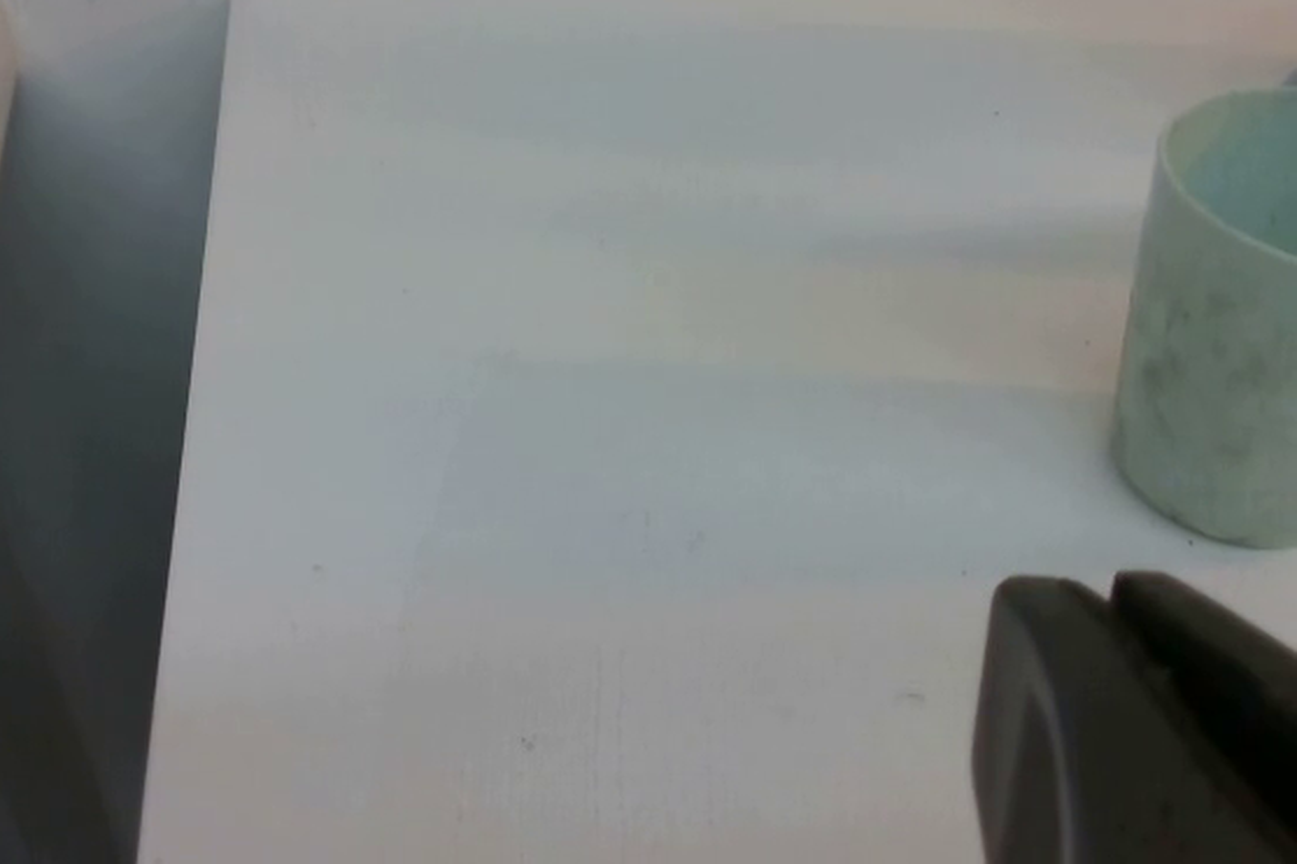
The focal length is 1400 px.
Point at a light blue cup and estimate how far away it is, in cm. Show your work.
Position in the image: (1207, 397)
Edges: (1205, 103), (1205, 534)
Size in the image = 534 - 103 = 431 px
True size ≈ 10.1 cm
Depth = focal length · true size / size in the image = 1400 · 10.1 / 431 = 32.8 cm
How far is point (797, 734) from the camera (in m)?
0.305
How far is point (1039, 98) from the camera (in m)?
0.524
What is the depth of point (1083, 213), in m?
0.463
